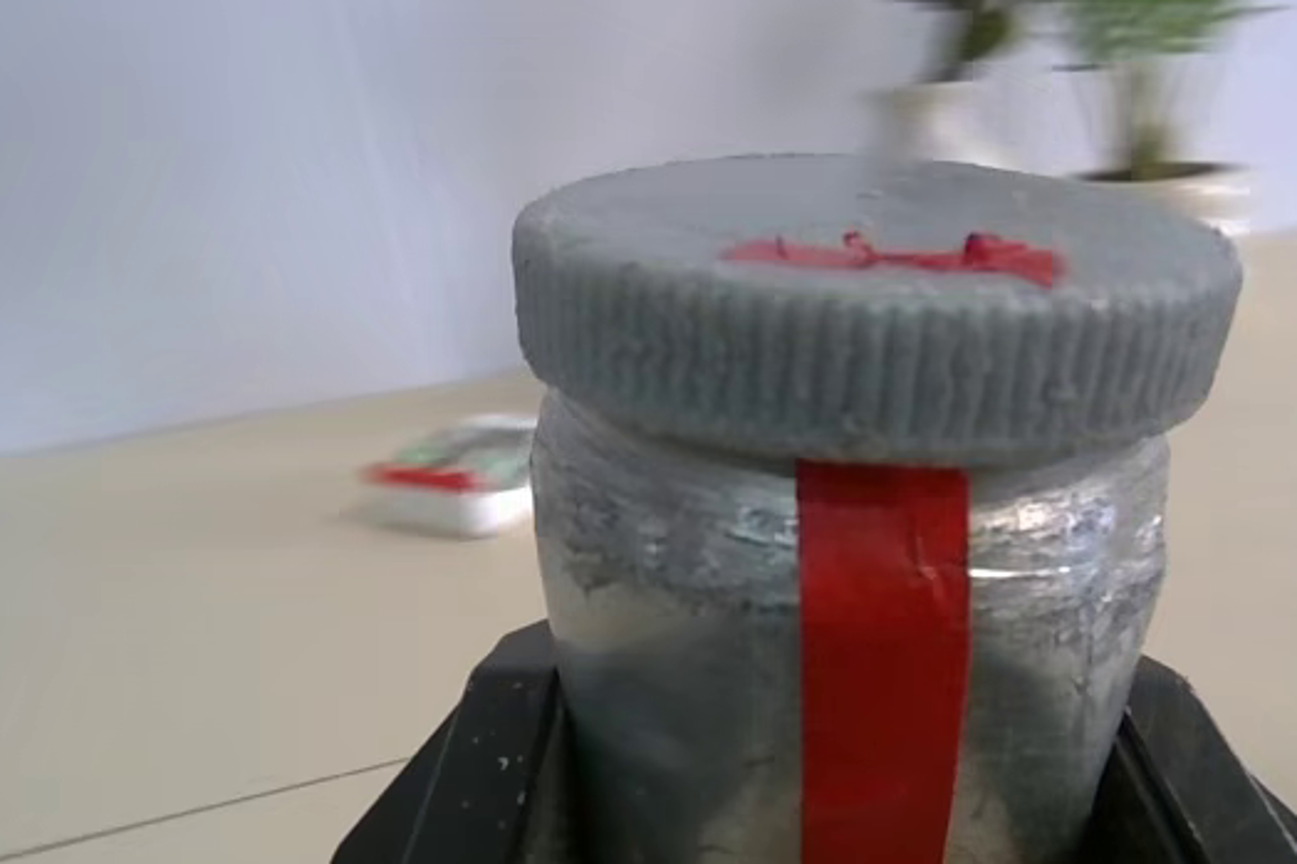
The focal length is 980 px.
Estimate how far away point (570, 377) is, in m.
0.060
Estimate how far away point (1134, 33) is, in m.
0.407
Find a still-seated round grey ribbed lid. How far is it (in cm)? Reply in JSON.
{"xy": [1001, 380], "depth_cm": 5.4}
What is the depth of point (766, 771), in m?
0.061
